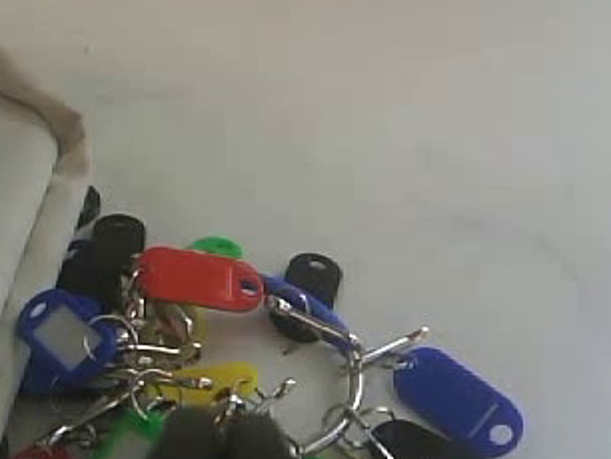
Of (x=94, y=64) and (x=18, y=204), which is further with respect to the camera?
(x=94, y=64)

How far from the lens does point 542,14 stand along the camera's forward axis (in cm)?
57.4

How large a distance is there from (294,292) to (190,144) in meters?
0.126

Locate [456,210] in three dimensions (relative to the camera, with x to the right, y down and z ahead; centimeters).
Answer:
(6.3, -0.8, 42.4)

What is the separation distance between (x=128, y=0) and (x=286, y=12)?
0.095m

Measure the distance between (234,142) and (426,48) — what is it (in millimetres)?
137

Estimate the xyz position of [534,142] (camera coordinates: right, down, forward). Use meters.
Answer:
(0.105, -0.040, 0.466)

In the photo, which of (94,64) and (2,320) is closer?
(2,320)

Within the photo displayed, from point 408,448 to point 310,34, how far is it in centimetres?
29.3

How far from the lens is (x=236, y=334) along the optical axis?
1.168ft

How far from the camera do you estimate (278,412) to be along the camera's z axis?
0.329 m

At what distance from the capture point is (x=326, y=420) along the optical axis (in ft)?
1.076

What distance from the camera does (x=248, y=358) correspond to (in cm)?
34.8

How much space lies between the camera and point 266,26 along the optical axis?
555 mm

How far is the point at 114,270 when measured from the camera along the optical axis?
0.366m

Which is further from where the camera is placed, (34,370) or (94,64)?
(94,64)

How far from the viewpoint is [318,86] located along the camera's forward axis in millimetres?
502

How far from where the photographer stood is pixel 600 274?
1.289 ft

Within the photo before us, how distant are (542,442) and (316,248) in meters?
0.119

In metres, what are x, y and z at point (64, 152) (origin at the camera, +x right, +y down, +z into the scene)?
(-0.104, -0.033, 0.418)

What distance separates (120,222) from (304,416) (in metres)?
0.120
